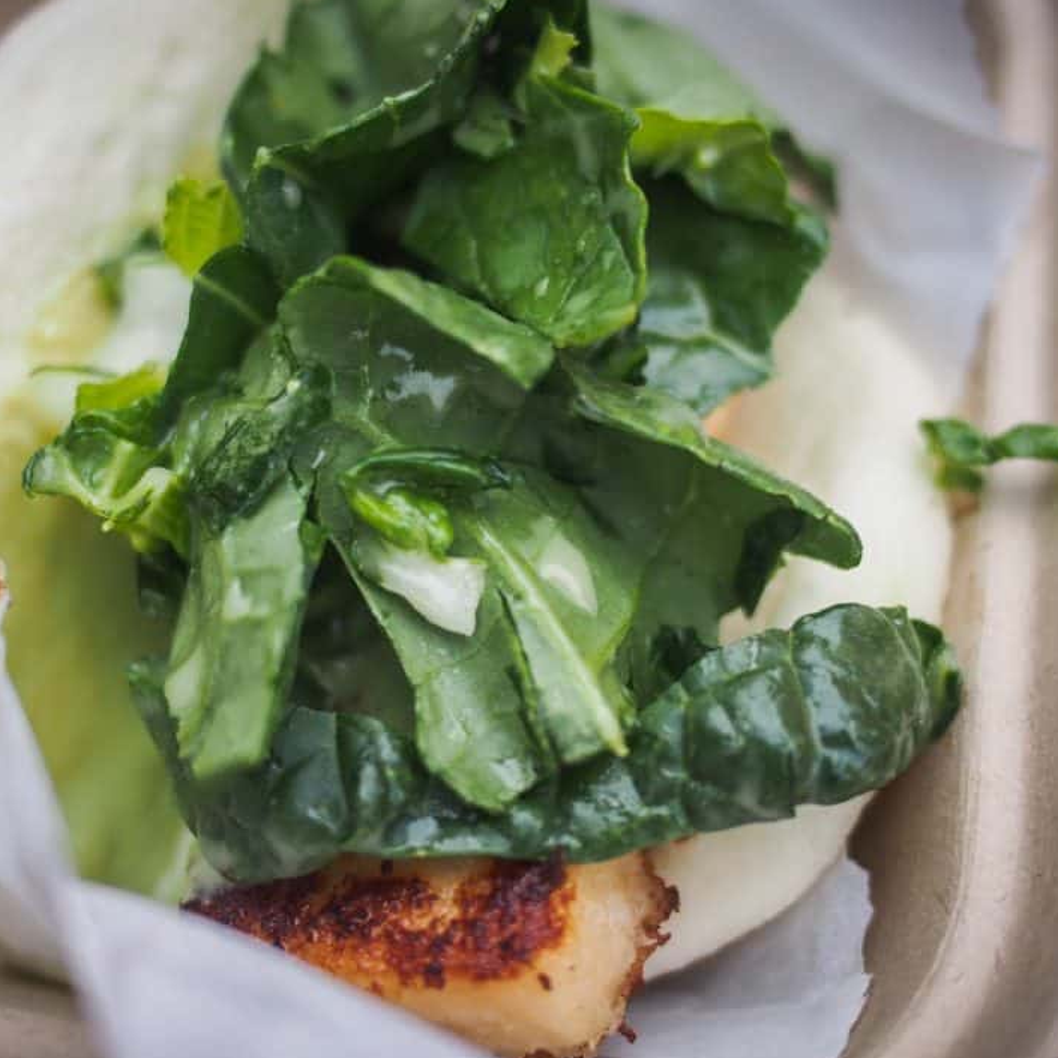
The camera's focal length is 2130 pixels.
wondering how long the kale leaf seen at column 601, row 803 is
61mm

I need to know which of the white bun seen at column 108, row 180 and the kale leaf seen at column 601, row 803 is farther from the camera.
The white bun

